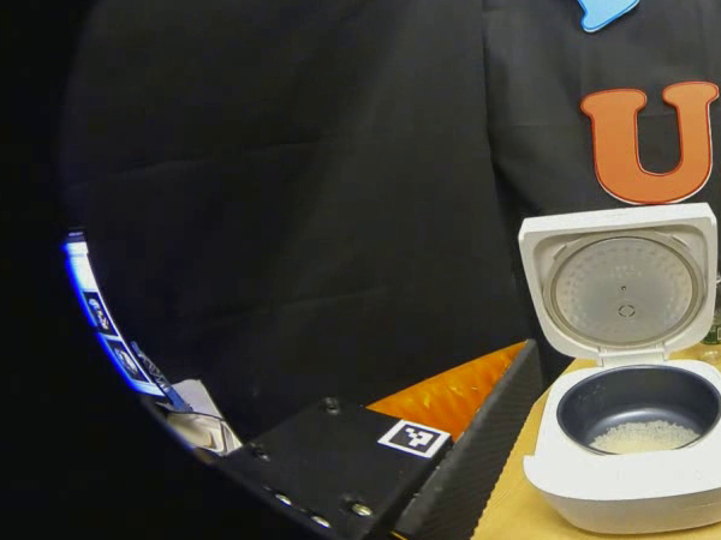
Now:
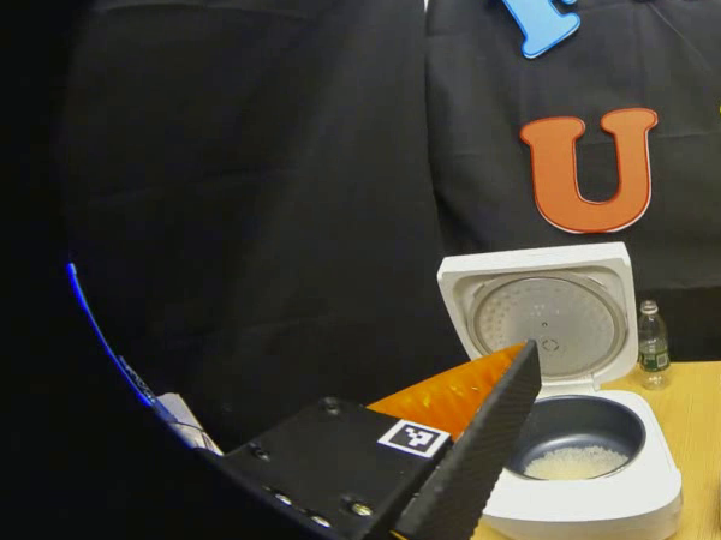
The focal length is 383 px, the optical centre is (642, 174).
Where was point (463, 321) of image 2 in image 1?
[539, 284]
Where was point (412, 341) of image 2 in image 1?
[466, 313]
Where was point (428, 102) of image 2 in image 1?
[484, 76]
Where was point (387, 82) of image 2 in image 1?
[444, 54]
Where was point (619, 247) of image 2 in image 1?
[704, 207]
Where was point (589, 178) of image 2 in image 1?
[650, 149]
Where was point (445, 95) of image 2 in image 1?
[502, 69]
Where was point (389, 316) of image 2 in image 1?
[441, 288]
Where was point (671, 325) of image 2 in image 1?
out of view
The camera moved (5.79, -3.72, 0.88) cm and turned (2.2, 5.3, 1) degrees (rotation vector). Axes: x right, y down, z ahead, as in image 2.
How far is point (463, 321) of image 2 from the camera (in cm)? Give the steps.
In image 1: (539, 284)
Lens distortion: too large to triangulate
Depth ≈ 38.5 cm
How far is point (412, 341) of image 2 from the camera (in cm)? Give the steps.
In image 1: (466, 313)
Lens distortion: too large to triangulate
Depth ≈ 68.3 cm
